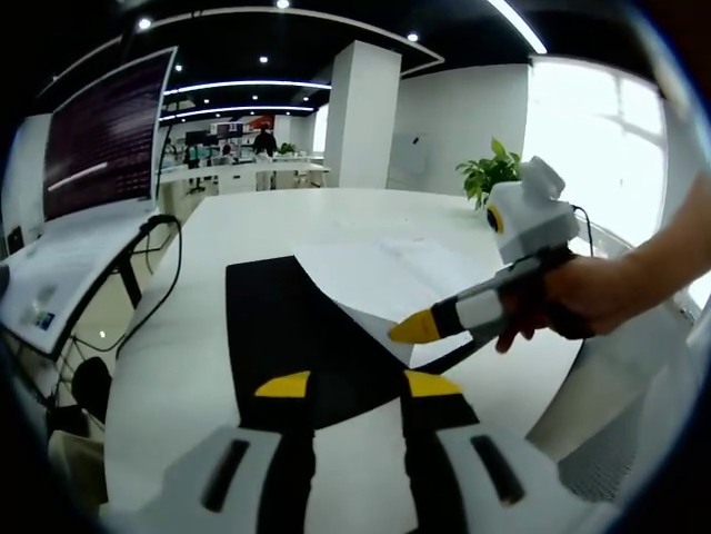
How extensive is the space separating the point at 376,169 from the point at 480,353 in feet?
10.150

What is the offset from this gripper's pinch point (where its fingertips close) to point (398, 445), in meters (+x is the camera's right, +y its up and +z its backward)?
(0.030, -0.091, -0.036)

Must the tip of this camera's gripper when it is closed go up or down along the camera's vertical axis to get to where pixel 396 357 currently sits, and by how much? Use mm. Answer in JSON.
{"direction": "down", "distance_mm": 41}

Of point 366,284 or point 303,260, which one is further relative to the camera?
point 303,260

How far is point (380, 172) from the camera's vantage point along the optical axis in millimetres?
3053

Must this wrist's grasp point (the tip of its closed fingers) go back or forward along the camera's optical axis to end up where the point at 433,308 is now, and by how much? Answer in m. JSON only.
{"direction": "forward", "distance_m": 0.055}

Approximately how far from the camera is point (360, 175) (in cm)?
292.1

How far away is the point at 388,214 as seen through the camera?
2.574 ft

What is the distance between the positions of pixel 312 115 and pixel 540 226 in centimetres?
762.2

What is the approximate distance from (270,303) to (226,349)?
98 mm

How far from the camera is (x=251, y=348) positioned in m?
0.229

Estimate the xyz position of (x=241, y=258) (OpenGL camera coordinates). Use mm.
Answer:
(-222, 16, -408)

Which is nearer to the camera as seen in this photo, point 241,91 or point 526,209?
point 526,209

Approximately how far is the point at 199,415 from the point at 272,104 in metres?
7.443

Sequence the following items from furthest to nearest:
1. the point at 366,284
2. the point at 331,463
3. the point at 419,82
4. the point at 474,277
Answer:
1. the point at 419,82
2. the point at 474,277
3. the point at 366,284
4. the point at 331,463

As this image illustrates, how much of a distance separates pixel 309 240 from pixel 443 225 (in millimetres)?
474

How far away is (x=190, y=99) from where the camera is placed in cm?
351.9

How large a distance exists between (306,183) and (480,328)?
16.764ft

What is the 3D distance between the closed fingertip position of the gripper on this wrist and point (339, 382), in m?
0.109

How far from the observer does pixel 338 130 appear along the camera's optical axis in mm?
2656

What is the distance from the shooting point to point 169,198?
7.011 feet

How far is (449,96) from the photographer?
2.541 metres

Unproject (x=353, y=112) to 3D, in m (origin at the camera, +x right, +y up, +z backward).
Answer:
(-0.050, 1.915, -2.459)

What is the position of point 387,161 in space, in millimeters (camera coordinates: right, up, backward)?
(408, 1461, -3009)

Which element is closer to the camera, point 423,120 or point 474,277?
point 474,277

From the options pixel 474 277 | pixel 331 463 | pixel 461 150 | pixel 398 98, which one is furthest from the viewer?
pixel 398 98

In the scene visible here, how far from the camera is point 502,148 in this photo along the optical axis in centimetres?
82.7
